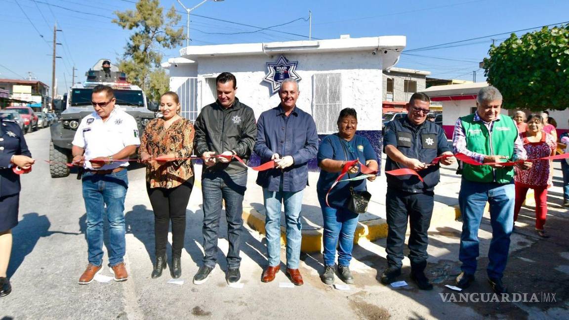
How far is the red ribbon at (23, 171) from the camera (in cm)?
344.9
